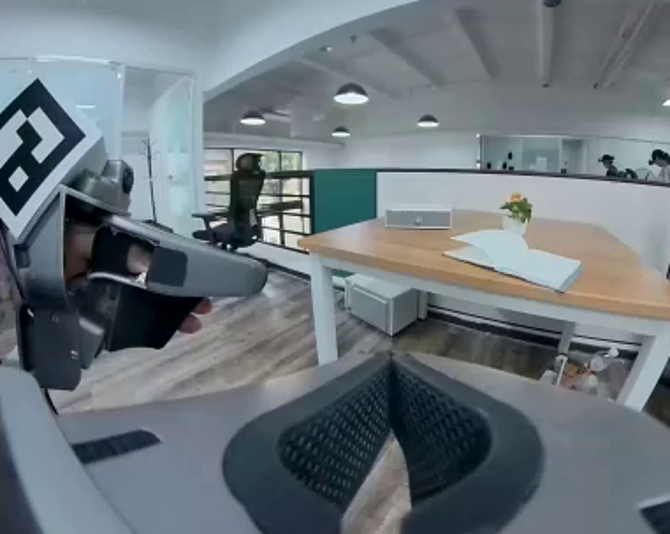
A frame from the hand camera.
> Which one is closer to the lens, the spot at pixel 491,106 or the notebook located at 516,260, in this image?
I'd say the notebook located at 516,260.
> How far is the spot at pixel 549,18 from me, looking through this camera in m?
It's roughly 1.97 m from the lens.
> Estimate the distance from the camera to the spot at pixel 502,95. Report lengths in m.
Somewhere near 4.27 m.
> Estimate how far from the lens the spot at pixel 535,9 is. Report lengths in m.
About 1.97 m.
